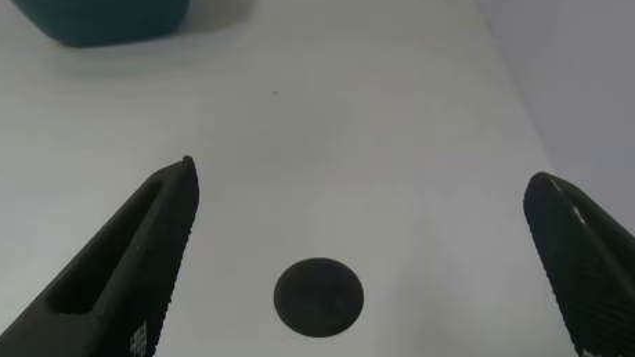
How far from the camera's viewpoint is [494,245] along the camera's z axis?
329mm

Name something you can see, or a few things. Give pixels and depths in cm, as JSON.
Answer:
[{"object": "table", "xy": [339, 127], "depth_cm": 42.2}]

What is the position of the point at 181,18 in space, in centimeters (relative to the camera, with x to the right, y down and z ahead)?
(-15.5, -18.3, 52.6)

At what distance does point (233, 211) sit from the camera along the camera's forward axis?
0.347 metres

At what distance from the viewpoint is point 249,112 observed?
43.5 centimetres

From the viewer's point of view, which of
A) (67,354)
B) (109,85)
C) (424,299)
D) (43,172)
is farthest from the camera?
(109,85)

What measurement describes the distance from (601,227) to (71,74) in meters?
0.506

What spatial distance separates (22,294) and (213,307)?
127mm

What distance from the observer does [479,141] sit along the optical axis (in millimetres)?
414

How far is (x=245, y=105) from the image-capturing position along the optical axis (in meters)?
0.442

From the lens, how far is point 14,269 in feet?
0.999

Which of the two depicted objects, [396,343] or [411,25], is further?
[411,25]

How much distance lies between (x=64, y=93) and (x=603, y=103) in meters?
0.478

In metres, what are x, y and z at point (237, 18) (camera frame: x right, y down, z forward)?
(-0.099, -0.197, 0.565)

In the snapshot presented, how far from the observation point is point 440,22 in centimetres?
57.2

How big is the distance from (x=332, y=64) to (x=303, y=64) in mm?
32

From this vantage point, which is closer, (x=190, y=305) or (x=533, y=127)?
(x=190, y=305)

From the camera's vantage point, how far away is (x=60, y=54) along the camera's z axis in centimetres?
49.9
